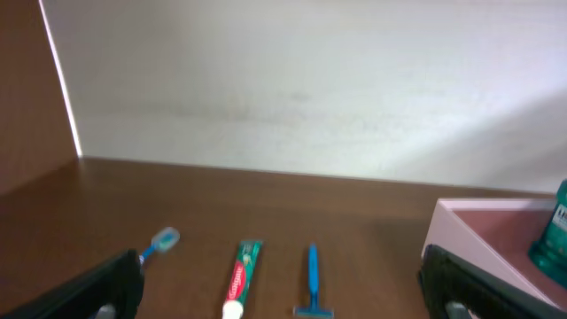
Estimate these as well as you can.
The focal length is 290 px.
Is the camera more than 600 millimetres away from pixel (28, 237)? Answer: nope
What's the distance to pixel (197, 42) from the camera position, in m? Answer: Roughly 0.561 metres.
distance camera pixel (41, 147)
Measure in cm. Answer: Looks like 58.3 centimetres.
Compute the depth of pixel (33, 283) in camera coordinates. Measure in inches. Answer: I'd say 13.2 inches.
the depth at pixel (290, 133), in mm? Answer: Pixel (290, 133) sits about 618 millimetres away.
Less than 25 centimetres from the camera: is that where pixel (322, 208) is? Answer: nope
